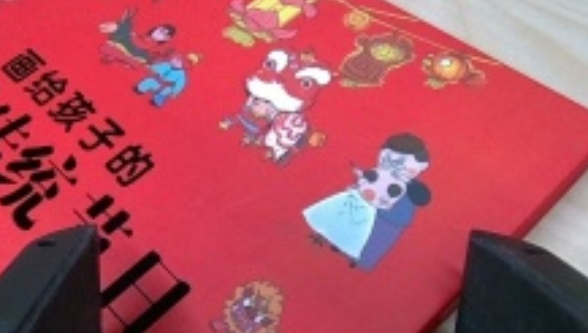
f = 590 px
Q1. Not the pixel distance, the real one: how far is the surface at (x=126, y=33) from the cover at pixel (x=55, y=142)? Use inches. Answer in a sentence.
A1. The actual distance between the surface at (x=126, y=33) and the cover at pixel (x=55, y=142) is close to 1.4 in.

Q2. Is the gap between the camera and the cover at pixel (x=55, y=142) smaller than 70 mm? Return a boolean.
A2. False

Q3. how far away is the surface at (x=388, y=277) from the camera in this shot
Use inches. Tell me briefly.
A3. The surface at (x=388, y=277) sits 4.2 in from the camera.

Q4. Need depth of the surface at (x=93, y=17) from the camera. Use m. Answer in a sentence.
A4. The distance from the camera to the surface at (x=93, y=17) is 0.150 m.

